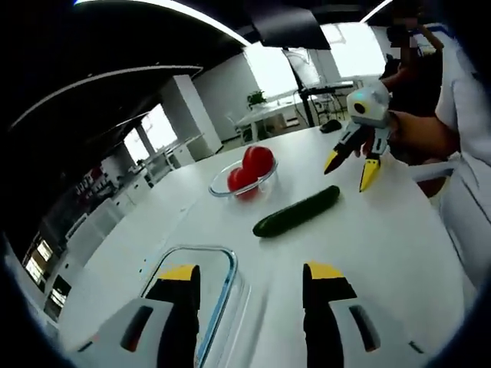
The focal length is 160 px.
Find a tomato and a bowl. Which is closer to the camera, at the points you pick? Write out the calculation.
Tomato: pixel (258, 160), depth ≈ 32.1 cm
Bowl: pixel (219, 185), depth ≈ 38.3 cm
Comparison: 32.1 < 38.3
Closer to the camera: tomato
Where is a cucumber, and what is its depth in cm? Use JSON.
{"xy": [292, 216], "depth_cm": 24.5}
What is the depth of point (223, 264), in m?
0.241
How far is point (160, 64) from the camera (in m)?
2.401
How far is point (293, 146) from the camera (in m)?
0.547
